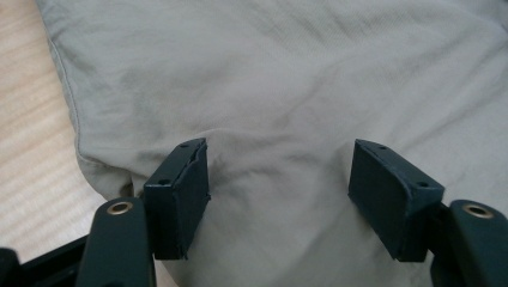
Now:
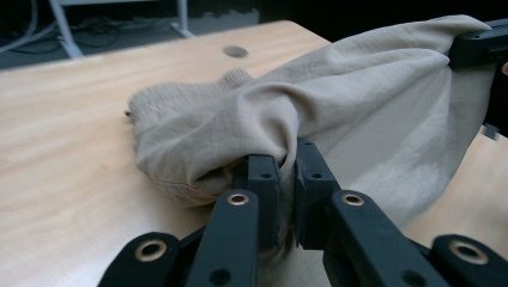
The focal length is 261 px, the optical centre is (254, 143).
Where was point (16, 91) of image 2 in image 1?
out of view
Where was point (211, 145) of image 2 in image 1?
moved
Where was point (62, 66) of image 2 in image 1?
out of view
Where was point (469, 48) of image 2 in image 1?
moved
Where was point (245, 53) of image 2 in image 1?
out of view
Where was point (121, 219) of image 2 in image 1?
[16, 92]
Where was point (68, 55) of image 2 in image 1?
out of view
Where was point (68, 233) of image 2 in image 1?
out of view
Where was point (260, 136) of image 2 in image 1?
moved
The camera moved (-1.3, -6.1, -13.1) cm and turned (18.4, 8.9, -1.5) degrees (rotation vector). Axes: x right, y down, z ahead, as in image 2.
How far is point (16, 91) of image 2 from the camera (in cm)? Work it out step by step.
Match in image 1: out of view, so can't triangulate
Depth ≈ 33.9 cm
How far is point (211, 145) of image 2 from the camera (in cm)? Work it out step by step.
Match in image 1: it moved, so can't triangulate
Depth ≈ 10.6 cm
